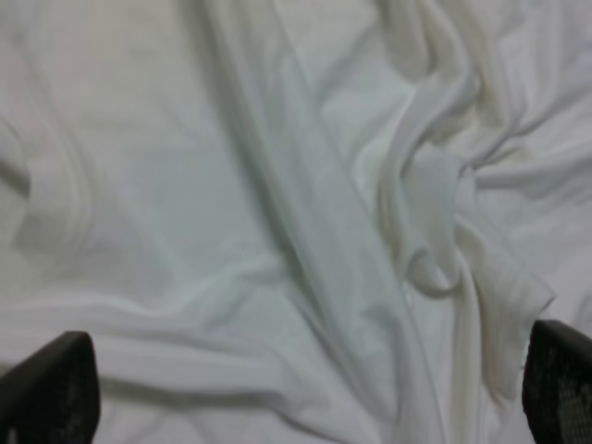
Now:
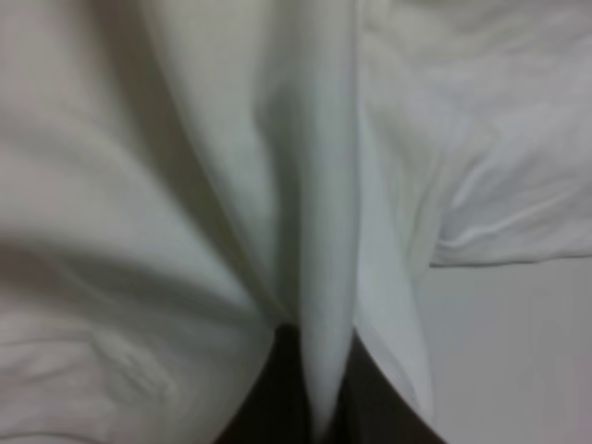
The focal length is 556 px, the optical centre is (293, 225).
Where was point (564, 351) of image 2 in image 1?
out of view
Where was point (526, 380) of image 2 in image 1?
out of view
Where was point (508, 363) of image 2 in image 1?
out of view
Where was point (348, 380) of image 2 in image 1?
on the gripper
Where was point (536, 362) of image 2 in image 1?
out of view
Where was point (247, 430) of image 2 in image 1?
on the gripper
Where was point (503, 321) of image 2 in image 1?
out of view
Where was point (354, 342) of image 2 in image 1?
on the gripper
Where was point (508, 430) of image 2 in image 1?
out of view
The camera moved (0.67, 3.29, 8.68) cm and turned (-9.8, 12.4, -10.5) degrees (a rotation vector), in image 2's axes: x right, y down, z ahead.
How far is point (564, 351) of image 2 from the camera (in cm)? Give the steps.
In image 1: out of view, so can't triangulate
Depth by eye: about 26.1 cm
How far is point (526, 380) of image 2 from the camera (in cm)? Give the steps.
In image 1: out of view, so can't triangulate
Depth by eye: about 25.4 cm
